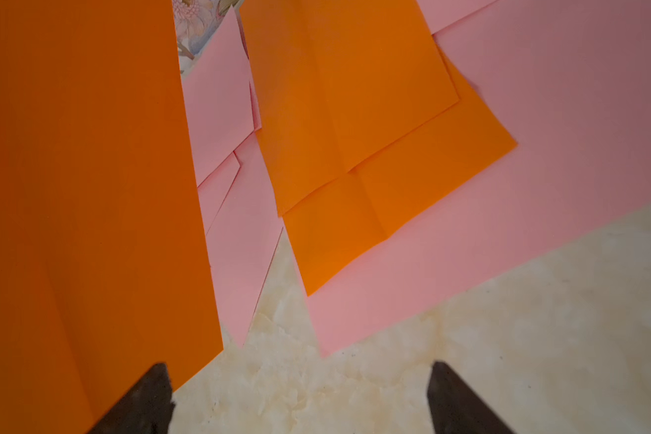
In the eye-in-hand camera, how far vertically is the pink paper @ (630, 108) from the gripper's approach line? [cm] Answer: 5.1 cm up
How far forward of the tool tip is the pink paper @ (630, 108), along the tool axis? [cm] Answer: 10.9 cm
Is the pink paper @ (630, 108) on the left or right of the gripper as seen in the photo? Answer: right
